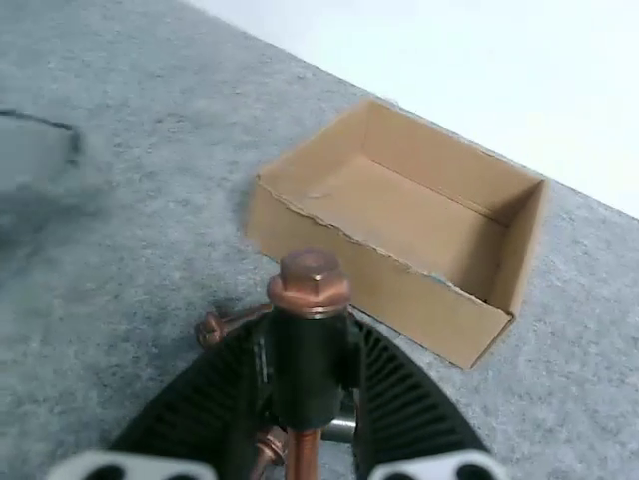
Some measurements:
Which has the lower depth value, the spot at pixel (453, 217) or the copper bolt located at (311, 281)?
the copper bolt located at (311, 281)
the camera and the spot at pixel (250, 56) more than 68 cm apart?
no
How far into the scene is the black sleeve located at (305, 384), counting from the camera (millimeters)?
about 115 mm
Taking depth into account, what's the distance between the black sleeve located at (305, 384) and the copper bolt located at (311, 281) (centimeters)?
about 2.8 cm
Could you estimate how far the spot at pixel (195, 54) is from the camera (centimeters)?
about 45.0 cm
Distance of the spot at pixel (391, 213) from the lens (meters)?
about 0.329 m
